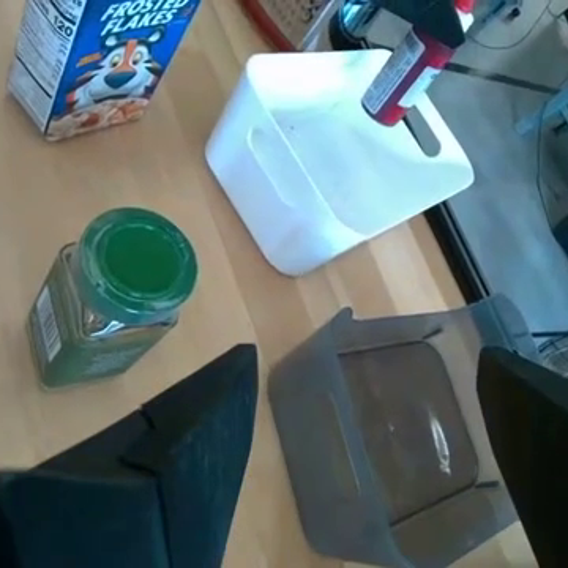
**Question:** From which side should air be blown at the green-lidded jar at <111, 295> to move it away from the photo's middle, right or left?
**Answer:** right

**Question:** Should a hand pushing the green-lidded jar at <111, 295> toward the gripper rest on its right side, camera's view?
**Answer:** no

